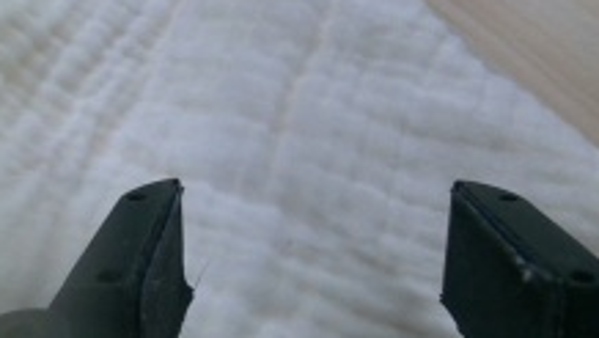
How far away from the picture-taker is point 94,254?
7.7 cm

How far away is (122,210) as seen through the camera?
0.296ft

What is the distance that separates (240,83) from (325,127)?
33 millimetres

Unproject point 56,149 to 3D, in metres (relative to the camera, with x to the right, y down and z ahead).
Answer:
(-0.075, -0.006, 0.179)

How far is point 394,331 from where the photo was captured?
0.459 ft

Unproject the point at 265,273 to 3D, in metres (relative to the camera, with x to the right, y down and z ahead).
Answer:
(-0.009, 0.027, 0.150)

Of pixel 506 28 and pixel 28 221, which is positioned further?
pixel 506 28

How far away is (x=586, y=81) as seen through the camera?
0.579 ft

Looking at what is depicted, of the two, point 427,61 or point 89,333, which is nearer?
point 89,333

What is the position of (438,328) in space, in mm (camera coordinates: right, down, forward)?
(32, 37, 139)

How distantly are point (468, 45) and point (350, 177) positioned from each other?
6.0 centimetres

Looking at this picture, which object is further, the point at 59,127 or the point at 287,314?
the point at 59,127

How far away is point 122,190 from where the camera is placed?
16.7 centimetres

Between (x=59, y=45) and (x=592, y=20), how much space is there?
176 millimetres

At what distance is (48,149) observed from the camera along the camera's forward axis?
0.590ft

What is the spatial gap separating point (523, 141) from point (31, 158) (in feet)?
0.47

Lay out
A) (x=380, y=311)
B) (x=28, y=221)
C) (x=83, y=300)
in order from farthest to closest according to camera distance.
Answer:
(x=28, y=221), (x=380, y=311), (x=83, y=300)

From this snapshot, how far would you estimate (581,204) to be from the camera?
0.15 m

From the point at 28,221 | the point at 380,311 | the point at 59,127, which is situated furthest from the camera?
the point at 59,127

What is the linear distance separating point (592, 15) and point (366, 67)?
7.1cm

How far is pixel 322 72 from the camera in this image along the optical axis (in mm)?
188

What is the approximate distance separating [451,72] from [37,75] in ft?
0.45

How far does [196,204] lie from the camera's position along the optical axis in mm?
164
